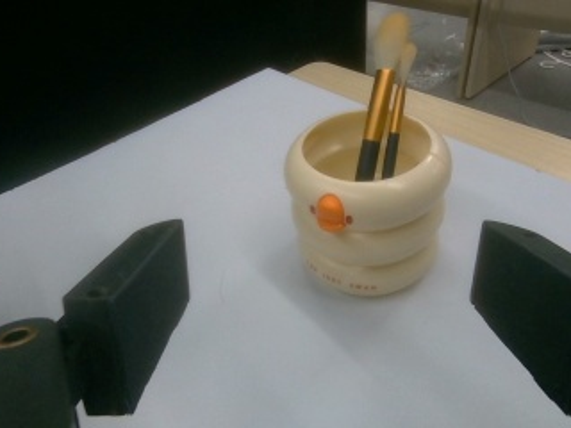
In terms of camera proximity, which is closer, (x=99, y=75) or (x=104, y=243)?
(x=104, y=243)

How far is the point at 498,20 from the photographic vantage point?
136.1 centimetres

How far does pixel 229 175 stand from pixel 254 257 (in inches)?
4.70

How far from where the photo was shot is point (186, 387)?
0.797 ft

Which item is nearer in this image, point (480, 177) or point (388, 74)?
point (388, 74)

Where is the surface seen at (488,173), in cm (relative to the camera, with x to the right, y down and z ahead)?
(18.2, -3.6, 34.4)

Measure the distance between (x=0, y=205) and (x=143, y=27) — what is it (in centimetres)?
46.8

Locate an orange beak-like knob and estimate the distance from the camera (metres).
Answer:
(327, 213), 0.213 metres

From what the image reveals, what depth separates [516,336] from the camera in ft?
0.28

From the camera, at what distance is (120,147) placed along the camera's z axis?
47.5 centimetres

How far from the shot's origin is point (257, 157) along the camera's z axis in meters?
0.42

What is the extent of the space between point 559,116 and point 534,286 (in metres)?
1.73

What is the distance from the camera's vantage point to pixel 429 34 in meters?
2.05

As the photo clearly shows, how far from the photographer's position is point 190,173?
1.355 feet

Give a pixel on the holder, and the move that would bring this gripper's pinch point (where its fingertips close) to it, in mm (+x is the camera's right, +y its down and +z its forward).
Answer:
[366,214], offset (33, -6, 98)

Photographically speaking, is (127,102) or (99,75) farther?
(127,102)

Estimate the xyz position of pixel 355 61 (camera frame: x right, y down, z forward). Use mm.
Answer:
(242, -524, 1325)

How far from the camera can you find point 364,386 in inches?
8.93

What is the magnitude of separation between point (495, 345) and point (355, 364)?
86 millimetres
